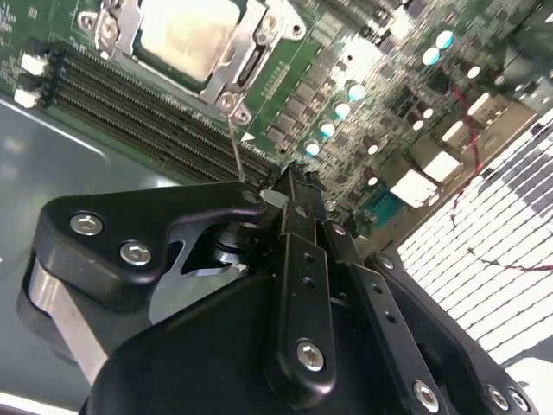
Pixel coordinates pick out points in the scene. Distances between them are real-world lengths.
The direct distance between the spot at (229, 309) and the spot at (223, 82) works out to 14.5 centimeters.
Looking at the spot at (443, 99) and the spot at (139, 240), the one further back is the spot at (443, 99).
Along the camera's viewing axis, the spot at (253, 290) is 8.2 centimeters out.
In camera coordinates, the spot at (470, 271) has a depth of 15.7 centimeters.
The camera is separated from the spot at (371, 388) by 6.9 centimeters.
